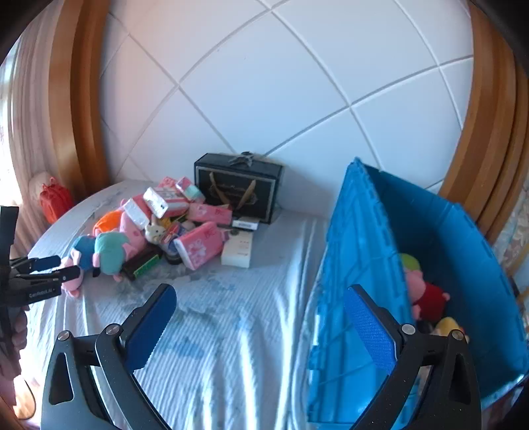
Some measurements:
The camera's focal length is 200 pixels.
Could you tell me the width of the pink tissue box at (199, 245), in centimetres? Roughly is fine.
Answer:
It's about 9 centimetres across.
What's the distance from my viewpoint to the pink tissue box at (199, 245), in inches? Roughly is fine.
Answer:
The camera is 19 inches from the pink tissue box at (199, 245).
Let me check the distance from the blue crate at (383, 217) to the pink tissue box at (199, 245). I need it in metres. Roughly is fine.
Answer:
Straight line: 0.41 metres.
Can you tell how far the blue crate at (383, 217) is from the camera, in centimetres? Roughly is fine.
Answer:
Around 25 centimetres.
